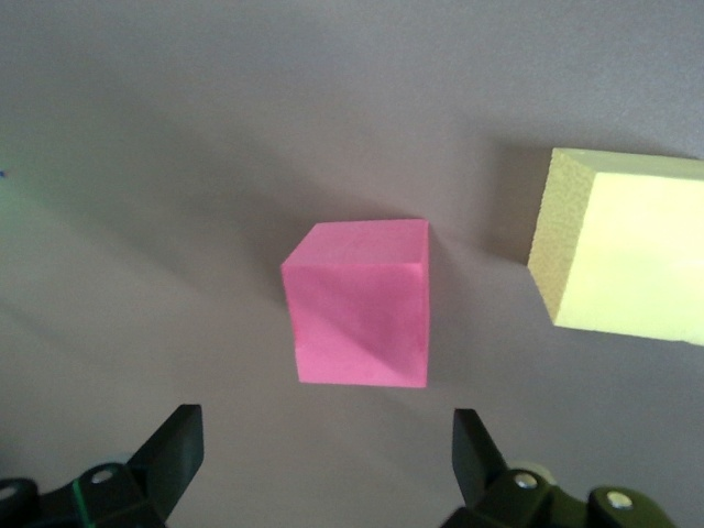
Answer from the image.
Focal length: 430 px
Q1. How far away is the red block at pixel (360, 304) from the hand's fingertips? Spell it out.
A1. fifty millimetres

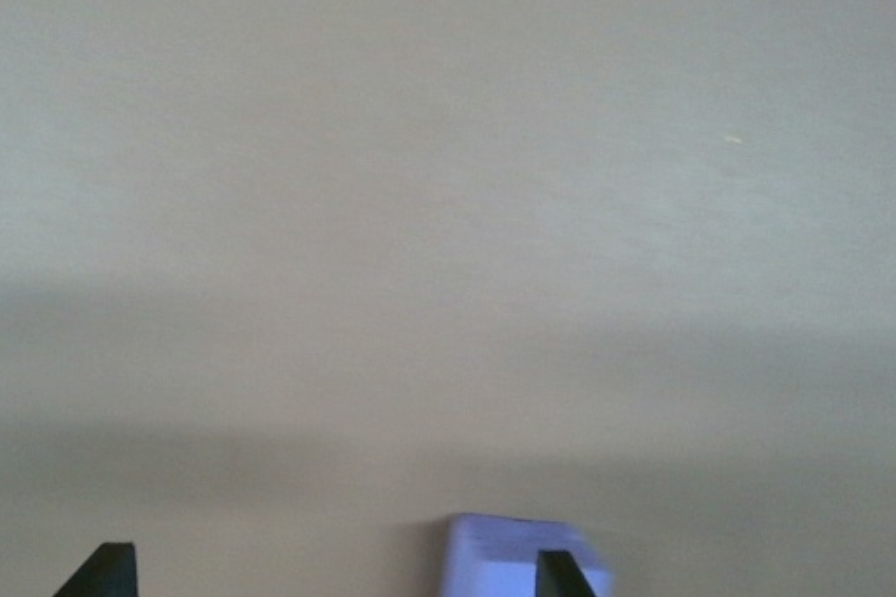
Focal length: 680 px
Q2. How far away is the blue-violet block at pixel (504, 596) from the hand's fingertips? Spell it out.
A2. one hundred fifty-four millimetres

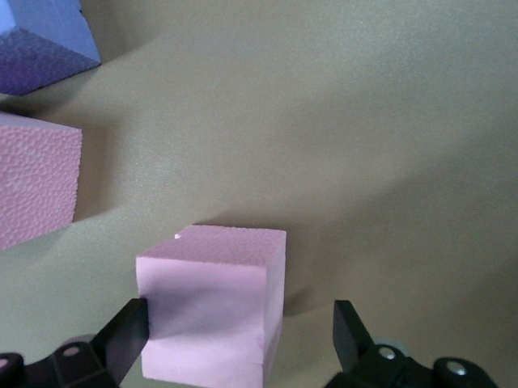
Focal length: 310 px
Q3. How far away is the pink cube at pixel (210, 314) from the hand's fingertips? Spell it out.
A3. thirty-one millimetres

